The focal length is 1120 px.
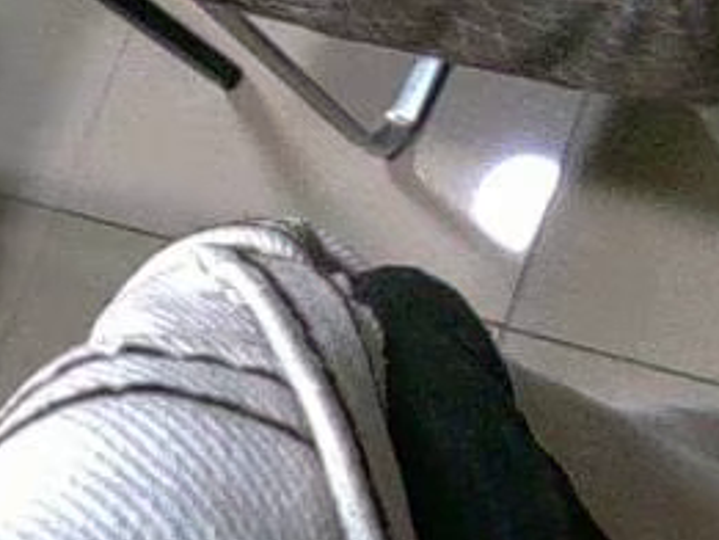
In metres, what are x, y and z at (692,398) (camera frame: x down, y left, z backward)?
(0.087, -0.223, -0.788)

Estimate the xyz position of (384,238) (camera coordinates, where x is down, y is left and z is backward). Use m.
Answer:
(-0.027, -0.018, -0.939)

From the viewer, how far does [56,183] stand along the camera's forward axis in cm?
117.3

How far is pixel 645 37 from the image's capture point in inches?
18.00

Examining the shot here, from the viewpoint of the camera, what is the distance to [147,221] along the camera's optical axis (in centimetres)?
108.5

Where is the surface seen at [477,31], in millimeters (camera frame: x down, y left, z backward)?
(-114, -55, -536)

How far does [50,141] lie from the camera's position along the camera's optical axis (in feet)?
3.935

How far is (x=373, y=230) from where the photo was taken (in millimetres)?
948

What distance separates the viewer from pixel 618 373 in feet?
2.666

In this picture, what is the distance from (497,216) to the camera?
0.897 metres

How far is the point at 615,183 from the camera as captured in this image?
0.855m

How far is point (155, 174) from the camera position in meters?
1.098
